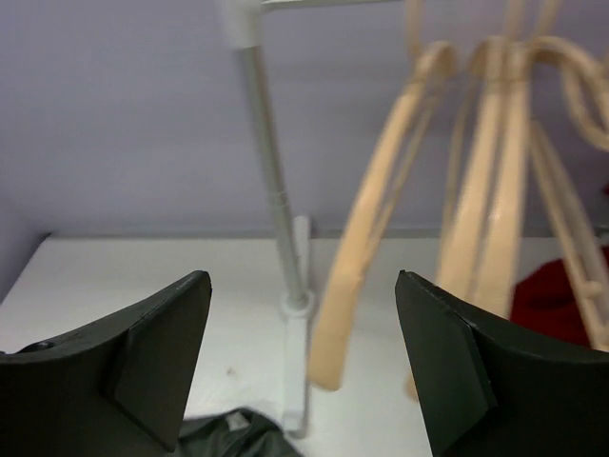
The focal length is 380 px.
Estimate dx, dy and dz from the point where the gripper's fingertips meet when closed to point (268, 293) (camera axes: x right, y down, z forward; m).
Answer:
(-0.056, 0.095, 0.503)

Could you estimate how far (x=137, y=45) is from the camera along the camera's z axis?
19.13 inches

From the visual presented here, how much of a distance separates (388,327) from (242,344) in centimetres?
23.3

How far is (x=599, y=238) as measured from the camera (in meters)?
0.63

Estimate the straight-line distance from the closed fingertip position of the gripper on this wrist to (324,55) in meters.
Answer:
0.41

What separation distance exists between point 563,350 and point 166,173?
67.6cm

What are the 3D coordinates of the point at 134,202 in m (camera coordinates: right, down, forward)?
(-0.327, -0.049, 0.734)

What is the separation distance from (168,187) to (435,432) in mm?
666

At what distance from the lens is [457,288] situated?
22.9cm

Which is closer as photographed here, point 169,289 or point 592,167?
point 169,289

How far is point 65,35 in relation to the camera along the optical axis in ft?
1.59

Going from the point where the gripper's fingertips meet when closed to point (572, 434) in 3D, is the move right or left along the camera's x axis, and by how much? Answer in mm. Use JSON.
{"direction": "right", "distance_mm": 40}

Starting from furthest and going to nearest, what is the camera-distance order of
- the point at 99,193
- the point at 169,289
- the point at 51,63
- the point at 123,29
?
1. the point at 99,193
2. the point at 51,63
3. the point at 123,29
4. the point at 169,289

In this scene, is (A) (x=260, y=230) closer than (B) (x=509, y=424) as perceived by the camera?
No

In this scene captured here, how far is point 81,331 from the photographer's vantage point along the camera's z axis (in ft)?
0.29

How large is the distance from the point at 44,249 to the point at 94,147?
314 mm

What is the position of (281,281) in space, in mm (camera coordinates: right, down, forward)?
(-35, 96, 666)

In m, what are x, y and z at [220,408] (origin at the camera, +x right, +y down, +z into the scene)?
(-0.116, 0.261, 0.535)

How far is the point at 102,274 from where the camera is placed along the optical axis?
0.73 m

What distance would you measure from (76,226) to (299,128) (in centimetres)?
56.9

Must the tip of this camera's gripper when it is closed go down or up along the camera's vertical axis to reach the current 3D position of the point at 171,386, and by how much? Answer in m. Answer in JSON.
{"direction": "down", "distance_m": 0.025}

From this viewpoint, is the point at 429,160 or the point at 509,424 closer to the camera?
the point at 509,424

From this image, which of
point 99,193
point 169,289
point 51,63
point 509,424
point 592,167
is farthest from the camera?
point 99,193

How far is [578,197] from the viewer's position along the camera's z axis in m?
0.62

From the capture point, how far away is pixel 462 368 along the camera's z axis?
3.36 inches

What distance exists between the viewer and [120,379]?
0.259 ft

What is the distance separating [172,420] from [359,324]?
514 millimetres
